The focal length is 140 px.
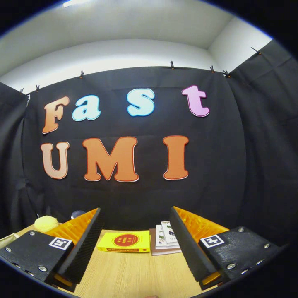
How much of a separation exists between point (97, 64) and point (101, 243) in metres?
1.60

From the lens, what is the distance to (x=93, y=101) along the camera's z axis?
81.1cm

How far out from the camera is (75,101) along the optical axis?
81.9 centimetres

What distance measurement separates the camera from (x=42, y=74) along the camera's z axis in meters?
1.01

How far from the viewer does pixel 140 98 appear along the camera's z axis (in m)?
0.79

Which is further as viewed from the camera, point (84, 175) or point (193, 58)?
point (193, 58)

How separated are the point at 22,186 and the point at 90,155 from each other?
775 mm

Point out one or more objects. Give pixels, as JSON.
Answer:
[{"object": "wooden table", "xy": [131, 273]}]

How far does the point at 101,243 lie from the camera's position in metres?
0.47

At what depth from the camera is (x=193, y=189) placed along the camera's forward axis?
2.519 feet

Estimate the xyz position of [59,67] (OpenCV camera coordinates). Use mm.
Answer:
(-979, -1105, 1013)

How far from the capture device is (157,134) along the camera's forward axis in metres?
0.79

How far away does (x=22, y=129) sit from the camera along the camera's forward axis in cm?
80.3

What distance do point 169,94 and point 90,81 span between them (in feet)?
1.92

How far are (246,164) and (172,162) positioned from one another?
0.54m

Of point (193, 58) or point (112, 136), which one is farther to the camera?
point (193, 58)

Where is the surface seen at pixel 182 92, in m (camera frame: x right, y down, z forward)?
(0.220, -0.410, 0.784)
